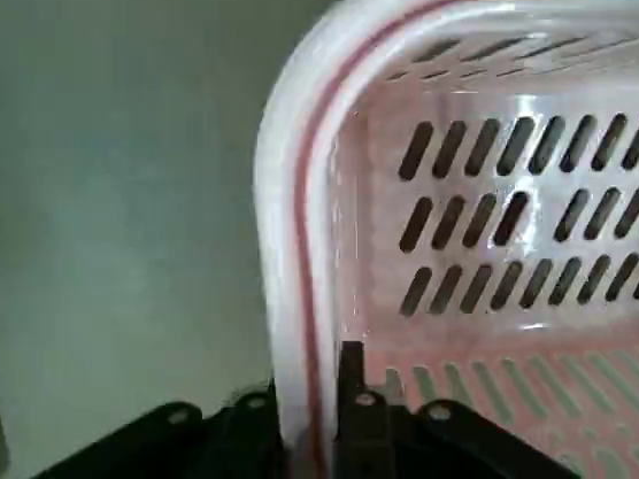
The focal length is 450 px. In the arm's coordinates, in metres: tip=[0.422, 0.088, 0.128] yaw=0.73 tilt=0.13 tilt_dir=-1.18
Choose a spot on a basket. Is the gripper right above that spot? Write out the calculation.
Basket: pixel (485, 177)
Spot straight below the gripper: (344, 258)
Gap right in the image ≈ 0.082 m
Gap up in the image ≈ 0.045 m
Image right, in the arm's axes = (cos(yaw), sin(yaw)) = (cos(0.73), sin(0.73)) = (0.745, 0.667)
Image up, in the arm's axes = (-sin(yaw), cos(yaw)) = (-0.667, 0.745)
Move = gap right * image right + gap up * image up = 0.082 * (0.745, 0.667) + 0.045 * (-0.667, 0.745) = (0.031, 0.088) m
New position = tip + move = (0.422, 0.088) + (0.031, 0.088) = (0.453, 0.176) m
Length of the move = sqrt(0.031^2 + 0.088^2) = 0.093 m
Lined up (within 0.02 m)? 0.093 >= 0.02, so no
